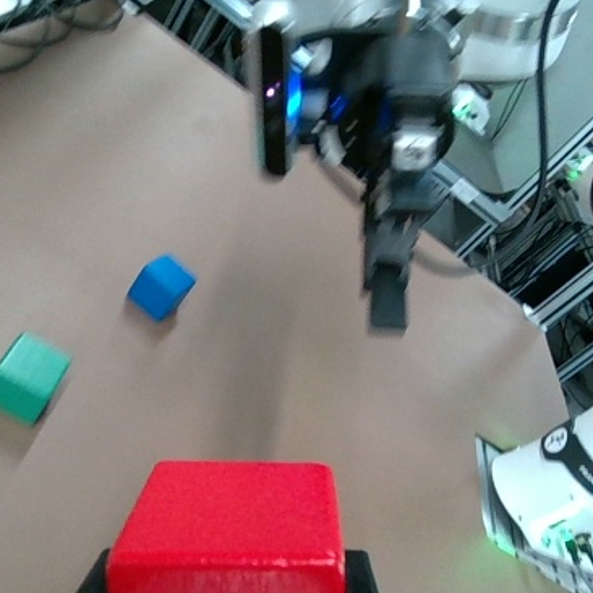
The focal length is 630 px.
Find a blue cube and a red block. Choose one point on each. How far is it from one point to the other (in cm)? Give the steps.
Blue cube: pixel (164, 281), depth ≈ 72.2 cm
Red block: pixel (226, 558), depth ≈ 13.5 cm
Offset across the image ≈ 16.5 cm
Depth offset = 72.2 − 13.5 = 58.7 cm
Straight-line distance = √(offset across the image² + depth offset²) = √(16.5² + 58.7²) = 61.0 cm
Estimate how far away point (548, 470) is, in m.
0.91
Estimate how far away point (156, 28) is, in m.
1.35
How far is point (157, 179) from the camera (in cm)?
96.2
